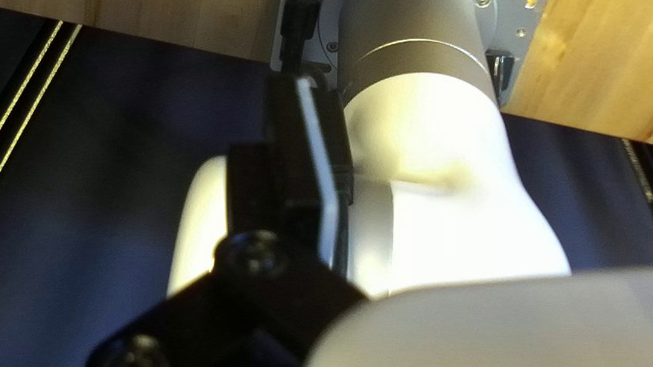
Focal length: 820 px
Comparing point [109, 213] and point [539, 365], the more distant object is point [109, 213].
Straight-line distance, point [579, 101] to point [539, 365]: 23.5 inches.
Point [291, 159] lies at a distance from point [421, 83] of about 13.0 inches.
The Euclidean distance from point [317, 291] to point [109, 213] measures 29.5 inches.
From where the picture was taken, point [63, 273] is about 29.6 inches away.
Between point [421, 83] and point [317, 291], the lens is nearest to point [317, 291].
